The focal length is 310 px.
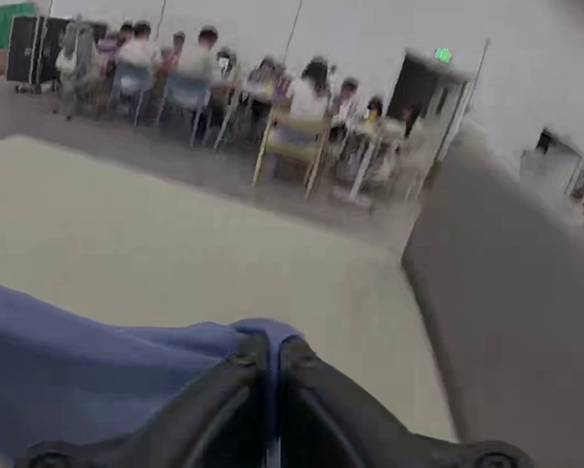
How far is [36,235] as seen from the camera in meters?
0.686

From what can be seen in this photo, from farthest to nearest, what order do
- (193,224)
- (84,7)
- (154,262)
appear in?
(84,7)
(193,224)
(154,262)

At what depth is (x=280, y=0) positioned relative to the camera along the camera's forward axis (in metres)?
4.486

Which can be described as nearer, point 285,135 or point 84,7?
point 285,135

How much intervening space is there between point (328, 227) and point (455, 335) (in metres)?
1.839

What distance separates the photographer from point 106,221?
870 millimetres

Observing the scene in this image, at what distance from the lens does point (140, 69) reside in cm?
280.0

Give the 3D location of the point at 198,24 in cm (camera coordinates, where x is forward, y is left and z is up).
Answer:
(470.9, 167.4, 382.0)

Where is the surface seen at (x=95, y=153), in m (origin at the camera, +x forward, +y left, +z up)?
(2.416, 1.782, 0.714)

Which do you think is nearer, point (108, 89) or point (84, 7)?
point (108, 89)

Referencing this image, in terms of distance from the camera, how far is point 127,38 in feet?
11.917

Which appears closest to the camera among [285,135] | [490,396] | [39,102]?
[490,396]

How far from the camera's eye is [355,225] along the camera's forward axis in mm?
2761

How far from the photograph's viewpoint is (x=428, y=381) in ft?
2.354

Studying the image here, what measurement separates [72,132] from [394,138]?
3.327 m

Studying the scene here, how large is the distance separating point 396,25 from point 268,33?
7.661ft

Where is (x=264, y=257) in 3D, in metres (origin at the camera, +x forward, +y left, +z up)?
(0.991, 0.088, -0.075)

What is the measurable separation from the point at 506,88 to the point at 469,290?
6.494 metres

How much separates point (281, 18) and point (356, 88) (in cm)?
231.5

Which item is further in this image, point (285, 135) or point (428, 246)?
point (285, 135)

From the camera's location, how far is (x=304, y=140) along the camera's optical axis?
2.716 m

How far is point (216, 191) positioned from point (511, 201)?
2191 millimetres

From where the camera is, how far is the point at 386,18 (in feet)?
14.965
